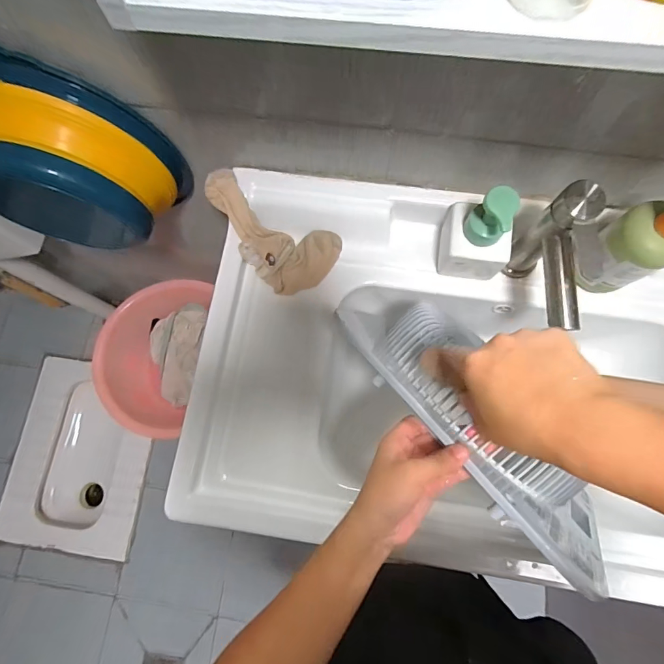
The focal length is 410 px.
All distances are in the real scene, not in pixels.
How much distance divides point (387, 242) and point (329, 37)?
34.4cm

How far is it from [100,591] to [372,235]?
1255mm

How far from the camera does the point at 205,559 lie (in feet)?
4.200

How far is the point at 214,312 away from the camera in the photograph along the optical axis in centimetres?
54.0

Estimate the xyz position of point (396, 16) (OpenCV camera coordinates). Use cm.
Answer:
(3.6, -17.9, 23.1)

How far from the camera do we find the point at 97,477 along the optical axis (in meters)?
1.377

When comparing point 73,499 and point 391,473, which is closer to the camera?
point 391,473

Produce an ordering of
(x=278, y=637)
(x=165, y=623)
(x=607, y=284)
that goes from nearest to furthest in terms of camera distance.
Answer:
(x=278, y=637), (x=607, y=284), (x=165, y=623)

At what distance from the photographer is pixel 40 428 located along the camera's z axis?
51.85 inches

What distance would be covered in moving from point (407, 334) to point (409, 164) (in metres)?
0.234

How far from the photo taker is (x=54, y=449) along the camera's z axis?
4.329 feet

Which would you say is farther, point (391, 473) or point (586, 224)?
point (586, 224)

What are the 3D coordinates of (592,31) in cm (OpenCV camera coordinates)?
(14.6, -16.8, 22.7)

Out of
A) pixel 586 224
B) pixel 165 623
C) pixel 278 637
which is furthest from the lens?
pixel 165 623

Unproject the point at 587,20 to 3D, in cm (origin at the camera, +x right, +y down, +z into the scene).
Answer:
(14.3, -17.5, 22.8)

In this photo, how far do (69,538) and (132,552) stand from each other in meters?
0.202

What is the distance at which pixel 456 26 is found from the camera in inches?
8.96

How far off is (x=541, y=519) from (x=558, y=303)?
219mm

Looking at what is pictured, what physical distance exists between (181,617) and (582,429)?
1416 millimetres

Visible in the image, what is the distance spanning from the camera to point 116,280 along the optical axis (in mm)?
1357

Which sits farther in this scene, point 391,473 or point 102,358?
point 102,358

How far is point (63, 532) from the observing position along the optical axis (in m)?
1.220

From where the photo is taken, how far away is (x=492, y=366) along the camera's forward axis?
0.270m
